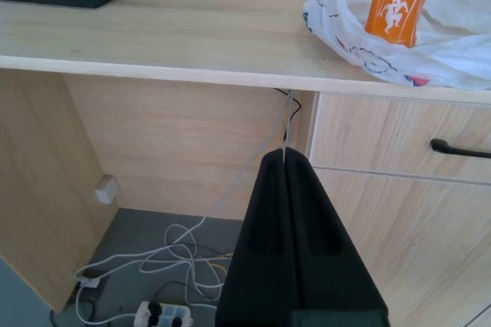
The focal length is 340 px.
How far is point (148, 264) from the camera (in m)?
1.272
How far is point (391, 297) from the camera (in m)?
0.770
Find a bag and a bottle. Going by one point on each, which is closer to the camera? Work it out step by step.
Bag: pixel (482, 49), depth ≈ 34.4 cm
Bottle: pixel (386, 12), depth ≈ 40.5 cm
Compare the depths: 34.4 < 40.5
Closer to the camera: bag
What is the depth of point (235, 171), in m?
1.213
